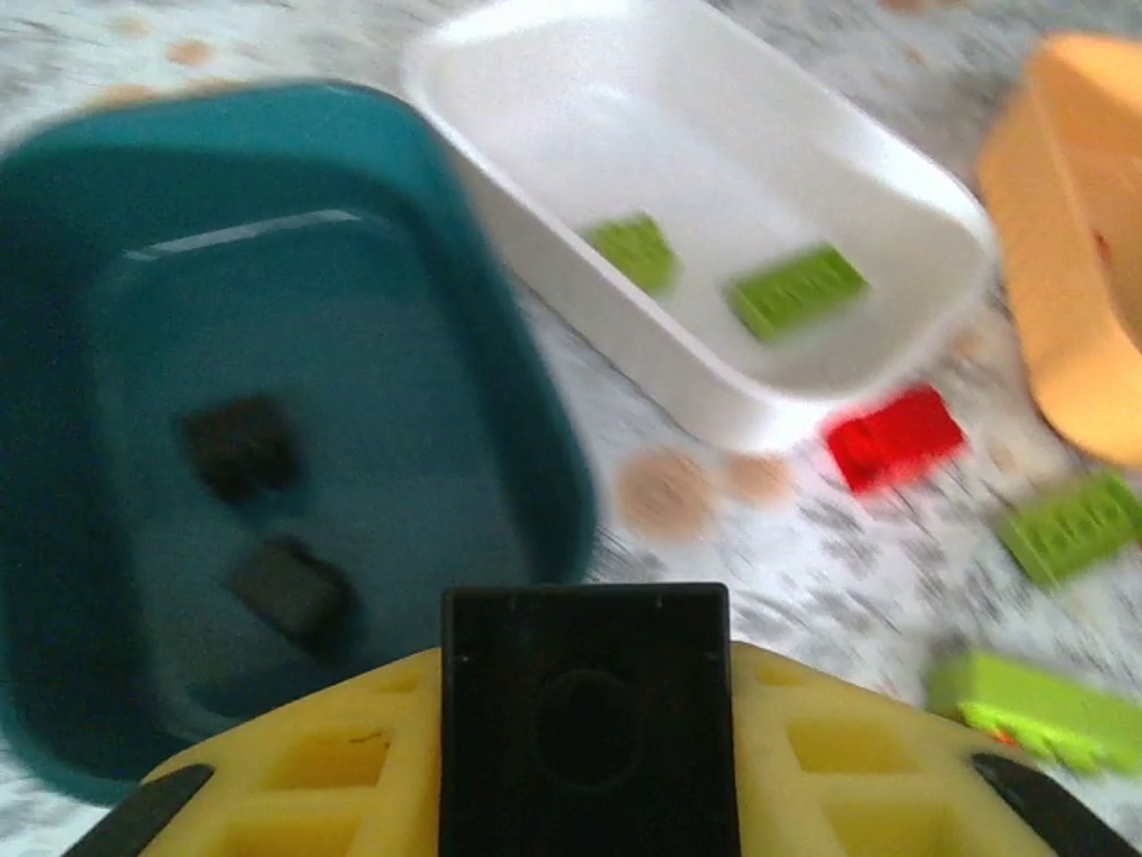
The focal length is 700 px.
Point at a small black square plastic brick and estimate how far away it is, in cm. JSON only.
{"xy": [239, 441], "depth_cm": 23.3}
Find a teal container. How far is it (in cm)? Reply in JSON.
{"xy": [279, 241], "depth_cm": 31.2}
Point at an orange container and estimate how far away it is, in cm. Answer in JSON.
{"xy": [1060, 161], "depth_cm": 31.5}
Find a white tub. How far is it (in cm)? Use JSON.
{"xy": [584, 111], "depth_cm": 38.0}
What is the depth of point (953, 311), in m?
0.262
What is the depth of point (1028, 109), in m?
0.342
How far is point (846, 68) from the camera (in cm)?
44.1
